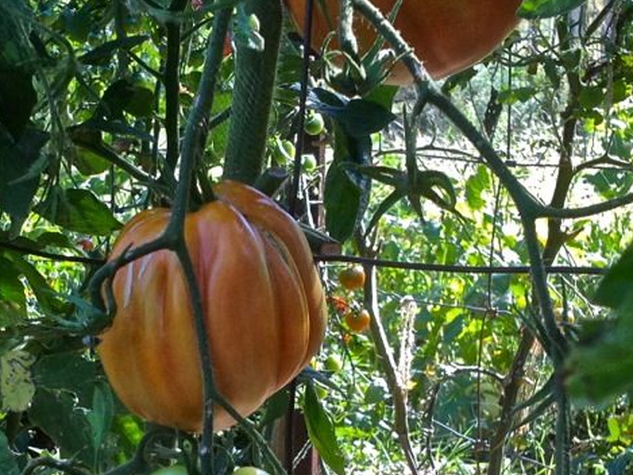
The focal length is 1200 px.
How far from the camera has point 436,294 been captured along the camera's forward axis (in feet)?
10.3

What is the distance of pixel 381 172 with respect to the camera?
0.67 m

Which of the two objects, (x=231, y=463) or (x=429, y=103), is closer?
(x=429, y=103)

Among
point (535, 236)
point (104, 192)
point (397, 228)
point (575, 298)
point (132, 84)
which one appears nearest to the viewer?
point (535, 236)

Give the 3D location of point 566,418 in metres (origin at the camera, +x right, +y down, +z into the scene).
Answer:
(0.08, 0.06, 0.41)

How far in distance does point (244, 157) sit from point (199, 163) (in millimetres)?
116

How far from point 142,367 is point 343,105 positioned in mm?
209

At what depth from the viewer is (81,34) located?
1010 mm

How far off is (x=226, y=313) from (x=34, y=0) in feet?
1.86

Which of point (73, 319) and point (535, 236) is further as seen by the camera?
point (73, 319)

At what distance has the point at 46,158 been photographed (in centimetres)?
55

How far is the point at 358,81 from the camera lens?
63 cm

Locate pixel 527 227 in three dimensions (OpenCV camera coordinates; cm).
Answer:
(7, 0, 42)

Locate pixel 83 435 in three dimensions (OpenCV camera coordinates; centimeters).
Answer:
(-16, 14, 83)

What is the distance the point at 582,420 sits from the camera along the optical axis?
3122 millimetres

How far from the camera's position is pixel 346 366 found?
2.22 meters

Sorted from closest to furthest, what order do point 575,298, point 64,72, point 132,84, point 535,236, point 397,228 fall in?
1. point 535,236
2. point 64,72
3. point 132,84
4. point 575,298
5. point 397,228

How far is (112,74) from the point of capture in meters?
1.04

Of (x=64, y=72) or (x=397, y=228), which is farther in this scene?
(x=397, y=228)

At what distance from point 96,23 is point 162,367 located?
1.68 feet

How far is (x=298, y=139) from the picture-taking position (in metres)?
0.69

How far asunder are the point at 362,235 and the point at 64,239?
0.88 feet

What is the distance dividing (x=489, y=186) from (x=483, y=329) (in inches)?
12.0
